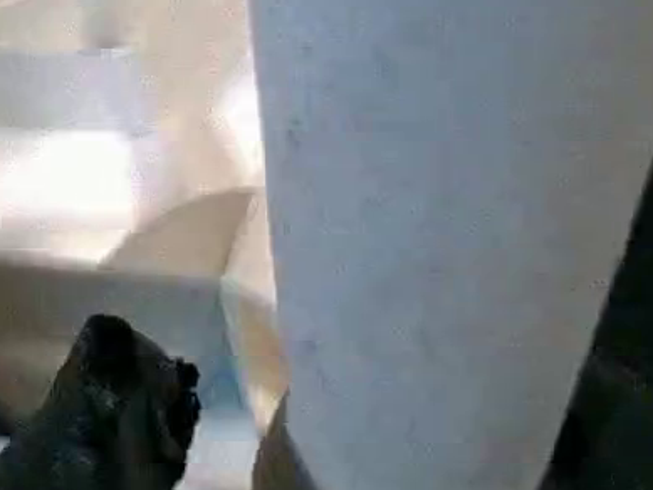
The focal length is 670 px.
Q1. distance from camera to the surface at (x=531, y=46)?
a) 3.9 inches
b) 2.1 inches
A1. b)

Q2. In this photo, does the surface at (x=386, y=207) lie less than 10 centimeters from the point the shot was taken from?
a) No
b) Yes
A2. b)

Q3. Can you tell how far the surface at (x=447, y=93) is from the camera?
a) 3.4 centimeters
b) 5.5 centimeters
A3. b)

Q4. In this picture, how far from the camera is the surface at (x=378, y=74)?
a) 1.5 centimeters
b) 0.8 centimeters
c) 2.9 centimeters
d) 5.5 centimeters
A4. d)

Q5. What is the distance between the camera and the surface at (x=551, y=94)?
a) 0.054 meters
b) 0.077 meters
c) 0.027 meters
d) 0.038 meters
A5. a)

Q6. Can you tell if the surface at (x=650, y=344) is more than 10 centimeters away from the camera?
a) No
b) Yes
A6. b)

